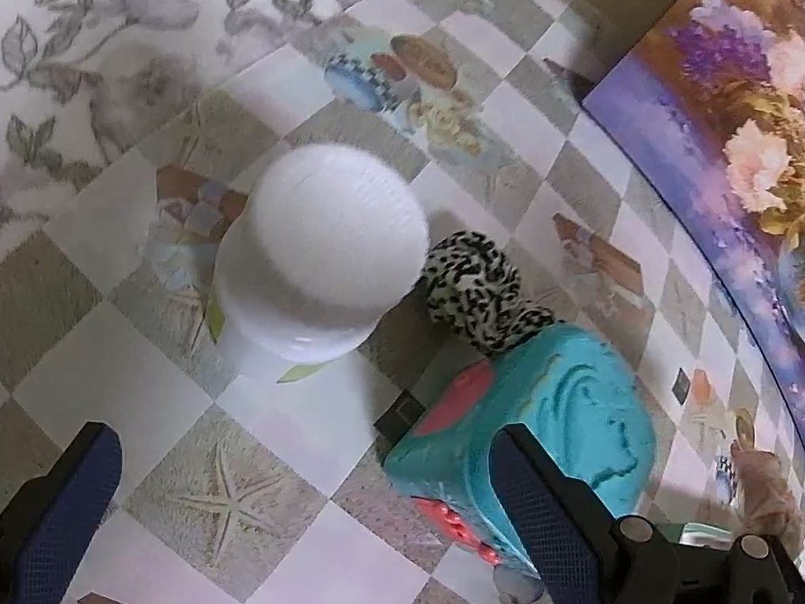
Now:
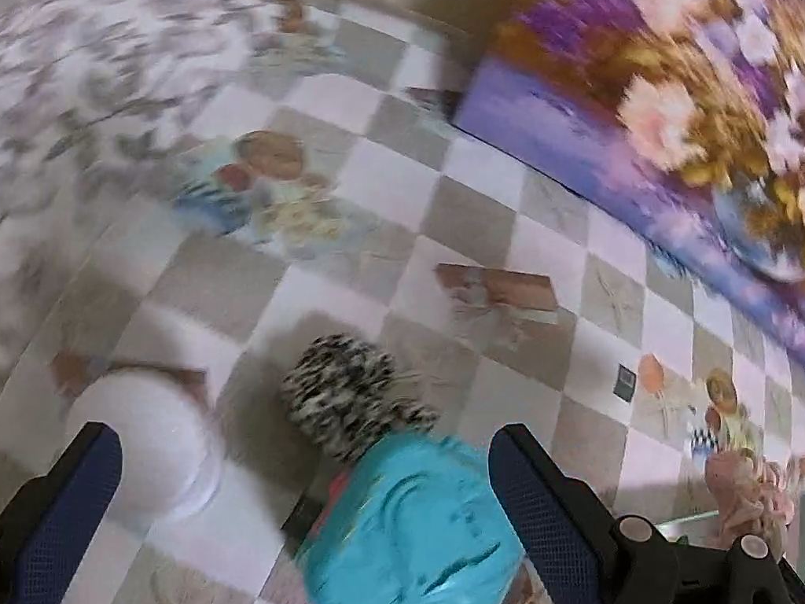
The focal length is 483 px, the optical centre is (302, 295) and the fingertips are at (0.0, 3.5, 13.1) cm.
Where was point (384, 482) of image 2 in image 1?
[561, 363]
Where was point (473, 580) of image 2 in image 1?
[615, 493]
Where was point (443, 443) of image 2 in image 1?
[602, 346]
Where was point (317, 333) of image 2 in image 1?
[456, 228]
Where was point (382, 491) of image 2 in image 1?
[559, 373]
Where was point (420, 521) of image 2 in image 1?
[586, 416]
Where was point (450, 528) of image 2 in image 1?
[606, 432]
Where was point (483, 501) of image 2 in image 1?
[632, 412]
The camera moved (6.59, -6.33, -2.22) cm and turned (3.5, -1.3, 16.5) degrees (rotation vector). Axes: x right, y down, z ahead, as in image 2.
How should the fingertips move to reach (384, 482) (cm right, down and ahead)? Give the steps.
In image 1: (561, 363)
Lens distortion: too large to triangulate
Depth by eye ≈ 16.6 cm
Right of the camera ≈ 3.0 cm
Down from the camera ≈ 6.8 cm
From the fingertips = (right, down, depth) − fingertips = (3.0, 6.8, 16.6) − (0.0, 3.5, 13.1) = (3.0, 3.3, 3.5) cm
Between the fingers? no
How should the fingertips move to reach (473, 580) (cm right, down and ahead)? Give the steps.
In image 1: (615, 493)
Lens distortion: too large to triangulate
Depth by eye ≈ 15.0 cm
Right of the camera ≈ 6.4 cm
Down from the camera ≈ 10.6 cm
From the fingertips = (right, down, depth) − fingertips = (6.4, 10.6, 15.0) − (0.0, 3.5, 13.1) = (6.4, 7.1, 1.9) cm
Between the fingers? no
